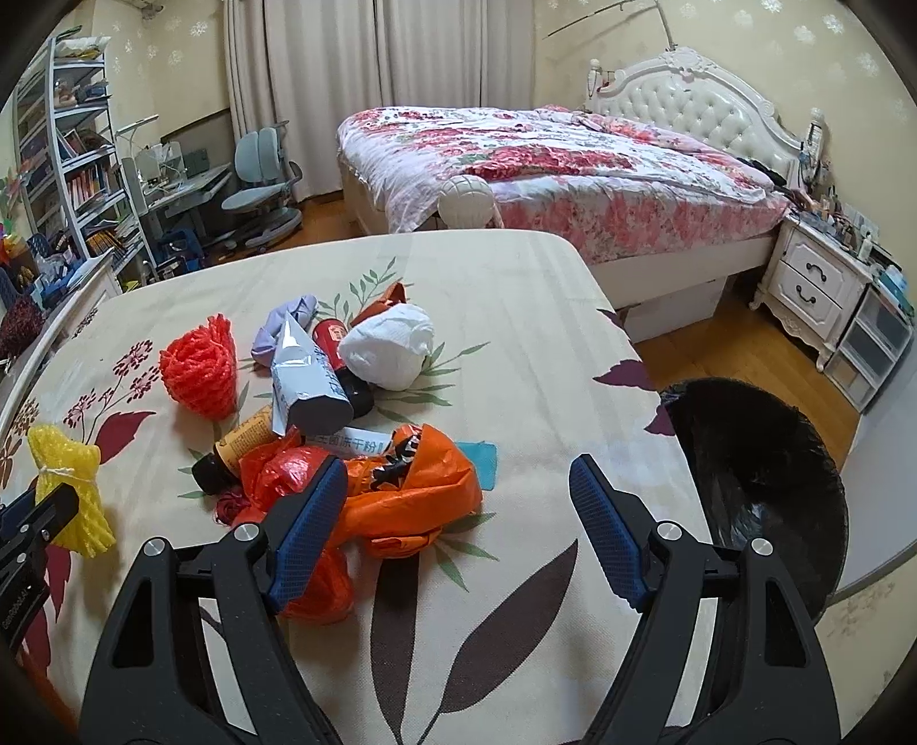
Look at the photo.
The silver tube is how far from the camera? Roughly 0.158 m from the viewpoint.
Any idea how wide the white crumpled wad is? I'd say 0.042 m.
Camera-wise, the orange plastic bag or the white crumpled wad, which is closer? I'd say the orange plastic bag.
